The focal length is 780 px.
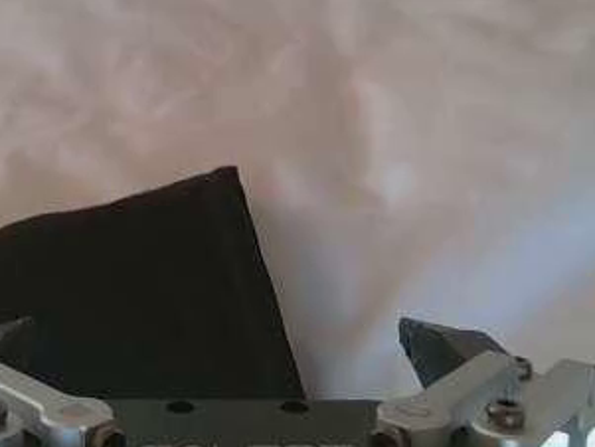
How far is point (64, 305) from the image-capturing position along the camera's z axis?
0.903 ft

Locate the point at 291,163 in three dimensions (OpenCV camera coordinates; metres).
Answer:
(-0.003, -0.025, 0.328)

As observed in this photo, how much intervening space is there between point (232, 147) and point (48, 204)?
0.084 m

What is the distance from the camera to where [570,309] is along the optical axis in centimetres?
25.8

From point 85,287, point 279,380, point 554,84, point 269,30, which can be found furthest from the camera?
point 269,30

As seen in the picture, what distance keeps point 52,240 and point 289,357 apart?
0.104 meters

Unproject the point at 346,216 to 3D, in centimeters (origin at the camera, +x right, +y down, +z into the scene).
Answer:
(1.8, -0.3, 30.1)

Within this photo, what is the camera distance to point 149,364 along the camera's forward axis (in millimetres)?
259

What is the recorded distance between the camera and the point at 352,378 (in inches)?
10.13

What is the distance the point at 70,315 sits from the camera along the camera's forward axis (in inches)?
10.72

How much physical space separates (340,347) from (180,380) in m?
0.054

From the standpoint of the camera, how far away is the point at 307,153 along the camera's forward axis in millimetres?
331

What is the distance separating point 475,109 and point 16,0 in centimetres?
29.7

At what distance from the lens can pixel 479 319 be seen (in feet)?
0.859

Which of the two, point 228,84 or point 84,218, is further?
point 228,84

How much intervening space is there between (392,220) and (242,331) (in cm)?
7.2

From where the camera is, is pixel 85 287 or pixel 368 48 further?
pixel 368 48

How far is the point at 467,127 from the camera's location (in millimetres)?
318

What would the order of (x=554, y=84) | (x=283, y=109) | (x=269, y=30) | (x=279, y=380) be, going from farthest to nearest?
(x=269, y=30) → (x=283, y=109) → (x=554, y=84) → (x=279, y=380)

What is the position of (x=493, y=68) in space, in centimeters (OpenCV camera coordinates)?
(8.3, -6.7, 34.4)

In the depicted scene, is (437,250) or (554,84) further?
(554,84)

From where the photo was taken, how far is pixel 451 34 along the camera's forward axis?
1.231 feet

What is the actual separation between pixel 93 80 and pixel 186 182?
0.416 feet
